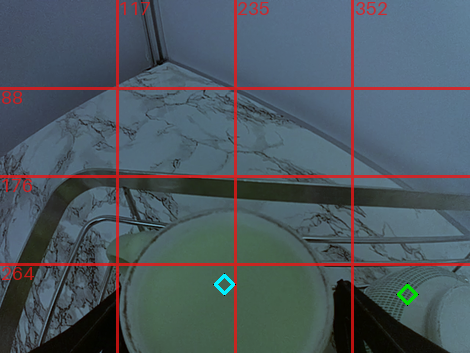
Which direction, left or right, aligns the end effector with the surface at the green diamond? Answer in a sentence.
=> Compared with the jaws, the surface at the green diamond is off to the right.
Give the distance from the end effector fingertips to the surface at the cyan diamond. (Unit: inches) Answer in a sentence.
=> Distance from the claw tips to the surface at the cyan diamond is estimated at 1.5 inches.
